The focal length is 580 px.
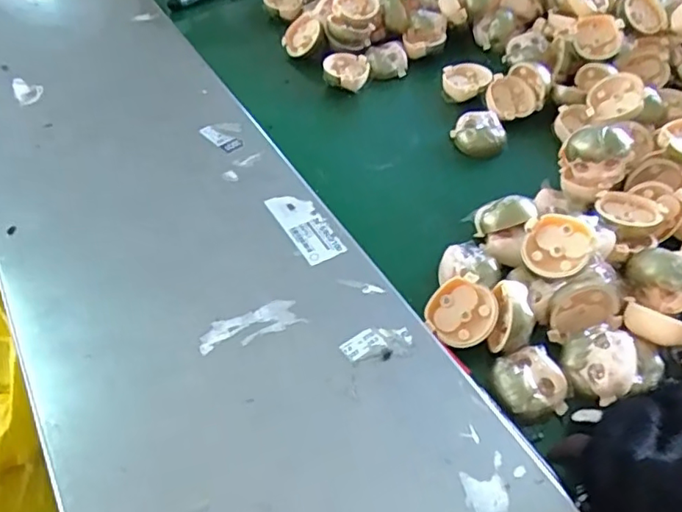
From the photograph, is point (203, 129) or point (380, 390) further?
point (203, 129)

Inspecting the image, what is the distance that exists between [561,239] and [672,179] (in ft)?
0.434

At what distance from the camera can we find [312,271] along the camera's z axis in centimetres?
42.7

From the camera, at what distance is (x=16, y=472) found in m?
0.472

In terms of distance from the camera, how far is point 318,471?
1.059 ft

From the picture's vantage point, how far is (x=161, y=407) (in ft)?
1.146

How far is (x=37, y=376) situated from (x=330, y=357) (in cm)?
18.4

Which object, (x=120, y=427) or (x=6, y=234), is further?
(x=6, y=234)

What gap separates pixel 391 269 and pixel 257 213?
11.6 centimetres

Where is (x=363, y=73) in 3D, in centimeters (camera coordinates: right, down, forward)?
(2.4, -19.3, 61.3)

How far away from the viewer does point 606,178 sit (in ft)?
1.559

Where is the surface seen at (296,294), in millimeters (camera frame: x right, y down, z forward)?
(-32, 27, 409)

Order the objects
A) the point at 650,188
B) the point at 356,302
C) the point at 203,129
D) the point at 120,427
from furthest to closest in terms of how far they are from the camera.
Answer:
the point at 203,129, the point at 650,188, the point at 356,302, the point at 120,427

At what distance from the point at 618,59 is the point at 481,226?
286 millimetres

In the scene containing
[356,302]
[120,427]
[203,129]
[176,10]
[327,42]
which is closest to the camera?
[120,427]

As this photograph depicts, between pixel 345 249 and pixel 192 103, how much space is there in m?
0.230

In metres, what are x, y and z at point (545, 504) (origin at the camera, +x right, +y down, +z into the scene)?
(0.111, 0.135, 0.314)

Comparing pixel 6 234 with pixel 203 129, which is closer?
pixel 6 234

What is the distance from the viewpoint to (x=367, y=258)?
0.433 metres

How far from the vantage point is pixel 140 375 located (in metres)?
0.364

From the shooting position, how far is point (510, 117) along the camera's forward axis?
0.568 m

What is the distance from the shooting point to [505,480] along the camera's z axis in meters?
0.321

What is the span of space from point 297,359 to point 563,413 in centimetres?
17.9
